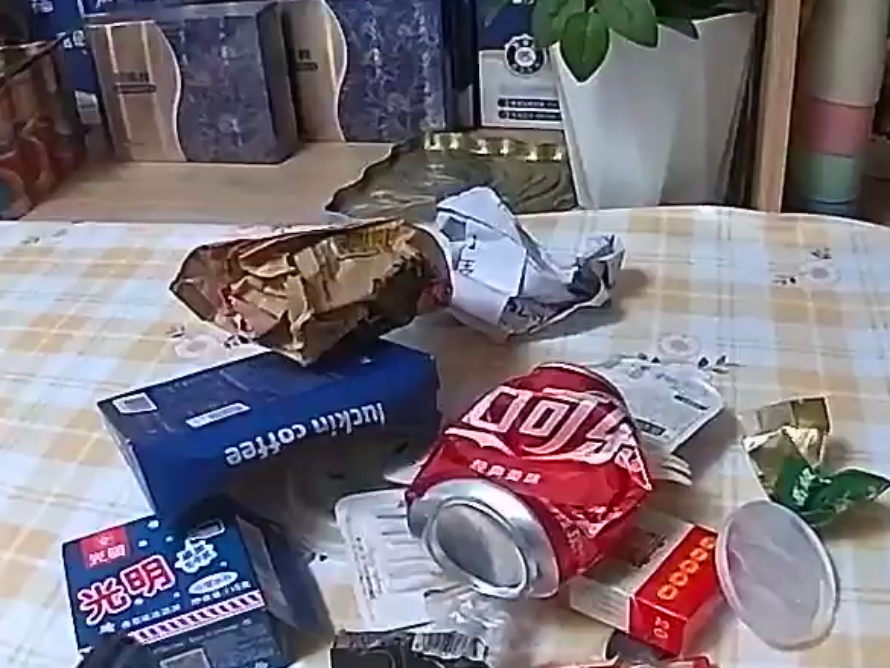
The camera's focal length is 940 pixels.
<question>in this photo, which way does the white pot seen at 657,120 have to slide to end up at the small blue milk carton seen at 175,603: right or left?</question>
<answer>left</answer>
<question>The white pot seen at 657,120 is where the small blue milk carton seen at 175,603 needs to go. Does it have to move closer to the camera or farther from the camera?</question>
<answer>farther</answer>
<question>Going by the image alone, is the green-gold candy wrapper seen at 805,466 on the right or the left of the blue luckin coffee box seen at 274,420?</question>
<answer>right</answer>
<question>If the green-gold candy wrapper seen at 805,466 is the reference, is the white pot seen at 657,120 closer to the camera or farther away?</question>
<answer>farther</answer>
